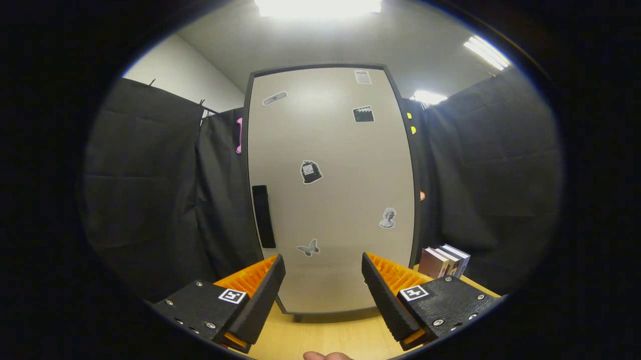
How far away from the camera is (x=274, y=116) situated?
1.067ft

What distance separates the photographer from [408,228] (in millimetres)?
340

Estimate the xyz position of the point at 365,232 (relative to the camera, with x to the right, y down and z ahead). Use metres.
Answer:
(0.089, 0.114, 0.337)

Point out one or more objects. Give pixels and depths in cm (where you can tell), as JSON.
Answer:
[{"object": "wooden table", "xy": [330, 335]}, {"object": "black vertical handle", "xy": [263, 216], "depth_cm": 32.8}, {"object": "tall beige cabinet", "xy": [330, 190], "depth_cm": 33.3}]

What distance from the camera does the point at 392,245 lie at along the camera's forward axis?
34.0 cm

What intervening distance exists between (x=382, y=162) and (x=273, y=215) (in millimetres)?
266

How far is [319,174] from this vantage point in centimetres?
33.2

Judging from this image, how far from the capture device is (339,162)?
1.090 ft

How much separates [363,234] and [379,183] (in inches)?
5.16

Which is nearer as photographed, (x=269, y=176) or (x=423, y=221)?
(x=269, y=176)

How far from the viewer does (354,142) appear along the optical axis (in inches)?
13.05

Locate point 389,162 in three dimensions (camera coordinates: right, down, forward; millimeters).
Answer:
(141, -59, 335)

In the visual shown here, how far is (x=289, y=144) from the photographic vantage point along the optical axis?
1.078ft

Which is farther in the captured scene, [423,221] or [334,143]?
[423,221]

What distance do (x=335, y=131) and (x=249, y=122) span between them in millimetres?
201

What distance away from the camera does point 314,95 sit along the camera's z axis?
32.5 centimetres

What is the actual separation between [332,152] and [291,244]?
242 mm
